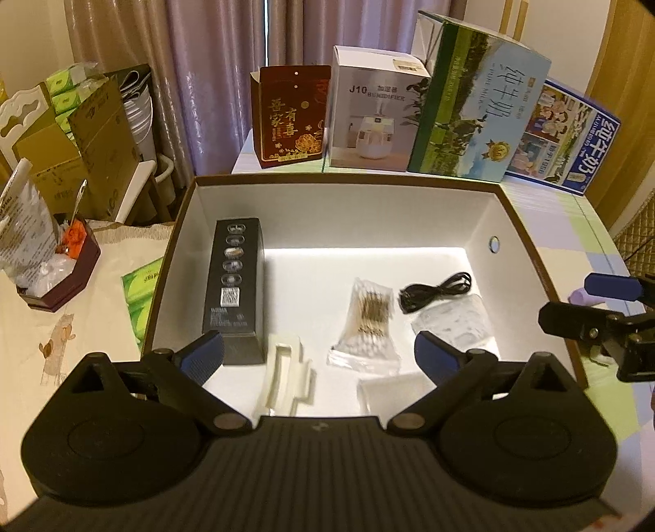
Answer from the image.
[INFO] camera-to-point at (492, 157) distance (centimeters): 46
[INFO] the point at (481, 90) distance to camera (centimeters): 36
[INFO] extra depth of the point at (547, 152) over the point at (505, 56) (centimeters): 16
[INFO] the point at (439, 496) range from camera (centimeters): 4
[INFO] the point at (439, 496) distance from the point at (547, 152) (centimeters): 67
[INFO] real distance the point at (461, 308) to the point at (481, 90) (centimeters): 32
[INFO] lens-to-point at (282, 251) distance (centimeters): 37
